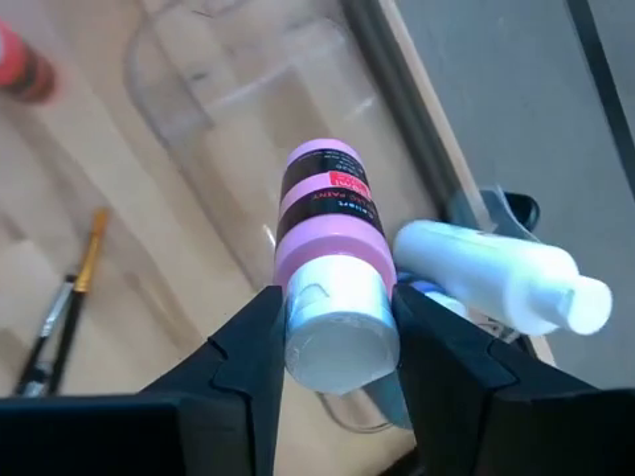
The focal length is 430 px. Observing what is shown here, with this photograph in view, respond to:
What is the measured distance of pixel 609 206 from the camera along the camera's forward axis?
152.0 cm

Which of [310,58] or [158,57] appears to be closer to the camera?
[158,57]

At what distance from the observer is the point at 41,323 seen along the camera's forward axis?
0.290m

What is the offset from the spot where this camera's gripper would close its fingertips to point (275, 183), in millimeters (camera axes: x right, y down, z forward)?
(-39, -59, 213)

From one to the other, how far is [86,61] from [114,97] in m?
0.027

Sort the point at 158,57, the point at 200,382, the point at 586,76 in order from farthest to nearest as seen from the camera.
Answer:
the point at 586,76 > the point at 158,57 > the point at 200,382

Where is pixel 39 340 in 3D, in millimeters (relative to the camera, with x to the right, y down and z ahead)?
(-193, 71, 291)

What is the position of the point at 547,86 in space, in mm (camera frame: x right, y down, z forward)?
(734, -485, 1382)

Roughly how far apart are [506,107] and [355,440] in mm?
1268

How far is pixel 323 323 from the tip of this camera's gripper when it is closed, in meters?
0.021

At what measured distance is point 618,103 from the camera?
147.1 centimetres

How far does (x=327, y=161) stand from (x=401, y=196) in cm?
21.7

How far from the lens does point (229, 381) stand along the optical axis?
61 millimetres

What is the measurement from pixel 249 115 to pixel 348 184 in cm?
20.0

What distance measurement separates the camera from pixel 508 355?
71 mm

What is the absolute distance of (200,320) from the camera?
0.321 meters

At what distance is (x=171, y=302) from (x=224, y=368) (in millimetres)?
266

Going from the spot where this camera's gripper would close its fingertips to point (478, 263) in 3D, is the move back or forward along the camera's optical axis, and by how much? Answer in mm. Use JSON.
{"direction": "forward", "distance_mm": 142}

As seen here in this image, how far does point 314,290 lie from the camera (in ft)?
0.315

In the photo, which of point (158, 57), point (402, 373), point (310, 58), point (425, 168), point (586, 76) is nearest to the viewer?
point (402, 373)

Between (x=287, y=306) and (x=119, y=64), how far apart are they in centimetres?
25.8

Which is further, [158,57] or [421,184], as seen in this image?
[421,184]

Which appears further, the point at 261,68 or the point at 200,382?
the point at 261,68

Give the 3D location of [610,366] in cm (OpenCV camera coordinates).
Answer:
(109.7, 48.4, 163.0)

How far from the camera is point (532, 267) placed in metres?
0.223

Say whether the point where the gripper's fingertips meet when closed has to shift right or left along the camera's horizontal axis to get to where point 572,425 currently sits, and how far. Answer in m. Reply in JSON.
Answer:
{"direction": "right", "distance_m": 0.020}

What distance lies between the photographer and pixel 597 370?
63.63 inches
